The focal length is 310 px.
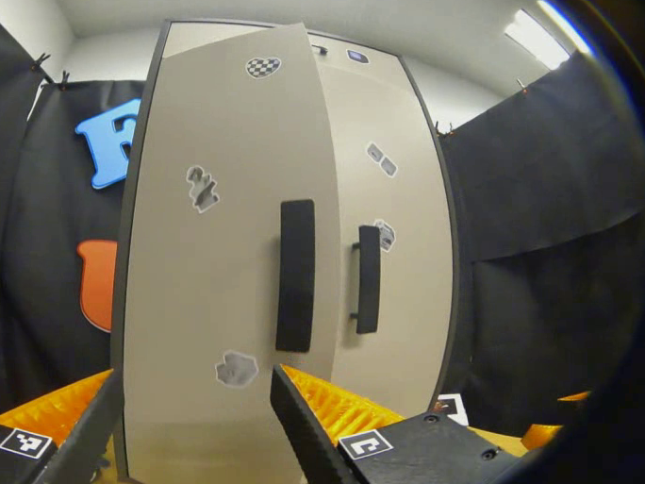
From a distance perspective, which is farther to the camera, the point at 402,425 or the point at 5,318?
the point at 5,318

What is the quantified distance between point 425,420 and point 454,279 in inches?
16.01

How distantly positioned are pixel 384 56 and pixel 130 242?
0.643 metres

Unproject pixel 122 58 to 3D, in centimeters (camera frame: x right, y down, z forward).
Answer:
(-105.6, -130.1, 119.3)

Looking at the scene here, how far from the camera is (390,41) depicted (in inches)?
64.75

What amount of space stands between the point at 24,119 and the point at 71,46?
1299 millimetres

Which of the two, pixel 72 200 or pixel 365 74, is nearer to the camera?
pixel 365 74

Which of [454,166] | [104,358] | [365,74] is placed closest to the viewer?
[365,74]

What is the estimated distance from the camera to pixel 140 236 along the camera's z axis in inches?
11.03

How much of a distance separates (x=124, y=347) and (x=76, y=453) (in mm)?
260

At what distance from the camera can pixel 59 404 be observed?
6.7 centimetres

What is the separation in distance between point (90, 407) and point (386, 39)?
7.629 feet

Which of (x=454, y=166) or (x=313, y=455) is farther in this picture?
(x=454, y=166)

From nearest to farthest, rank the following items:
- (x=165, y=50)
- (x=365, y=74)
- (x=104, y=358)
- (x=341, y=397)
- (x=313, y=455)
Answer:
(x=313, y=455)
(x=341, y=397)
(x=165, y=50)
(x=365, y=74)
(x=104, y=358)

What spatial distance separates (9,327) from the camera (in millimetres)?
436

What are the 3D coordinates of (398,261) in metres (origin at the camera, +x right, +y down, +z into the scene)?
(0.104, 0.029, 0.396)

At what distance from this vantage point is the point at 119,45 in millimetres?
1192

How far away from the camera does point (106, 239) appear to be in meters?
0.683

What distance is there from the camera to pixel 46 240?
0.556 meters

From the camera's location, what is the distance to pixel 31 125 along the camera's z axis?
21.92 inches

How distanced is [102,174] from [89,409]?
2.970ft

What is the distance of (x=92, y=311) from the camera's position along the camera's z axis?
0.615 metres

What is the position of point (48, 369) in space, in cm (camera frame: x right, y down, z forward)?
(-69.6, 42.3, 49.5)
